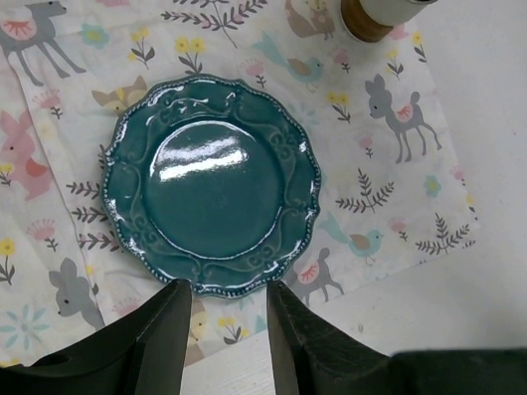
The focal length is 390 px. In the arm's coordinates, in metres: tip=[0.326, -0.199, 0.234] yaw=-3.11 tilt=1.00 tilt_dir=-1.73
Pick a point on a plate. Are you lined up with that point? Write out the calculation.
Plate: at (211, 189)
Going straight down, the gripper lands at: (171, 280)
Error right in the picture ~ 0.037 m
Error up in the picture ~ 0.085 m
Picture right, in the arm's axes = (cos(yaw), sin(yaw)) = (cos(-3.11), sin(-3.11)) = (-1.000, -0.032)
Picture up, in the arm's axes = (-sin(yaw), cos(yaw)) = (0.032, -1.000)
Move = error right * picture right + error up * picture up = 0.037 * (-1.000, -0.032) + 0.085 * (0.032, -1.000) = (-0.034, -0.086) m
New position = tip + move = (0.326, -0.199) + (-0.034, -0.086) = (0.292, -0.285) m
Length of the move = sqrt((-0.034)**2 + (-0.086)**2) = 0.092 m
Lined up (within 0.02 m)? 0.092 >= 0.02, so no
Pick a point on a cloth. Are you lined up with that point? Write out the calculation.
Cloth: at (27, 85)
Going straight down, the gripper lands at: (171, 280)
Error right in the picture ~ -0.124 m
Error up in the picture ~ 0.168 m
Picture right, in the arm's axes = (cos(yaw), sin(yaw)) = (cos(-3.11), sin(-3.11)) = (-1.000, -0.032)
Picture up, in the arm's axes = (-sin(yaw), cos(yaw)) = (0.032, -1.000)
Move = error right * picture right + error up * picture up = -0.124 * (-1.000, -0.032) + 0.168 * (0.032, -1.000) = (0.129, -0.164) m
New position = tip + move = (0.326, -0.199) + (0.129, -0.164) = (0.455, -0.363) m
Length of the move = sqrt(0.129**2 + (-0.164)**2) = 0.209 m
Lined up (within 0.02 m)? 0.209 >= 0.02, so no
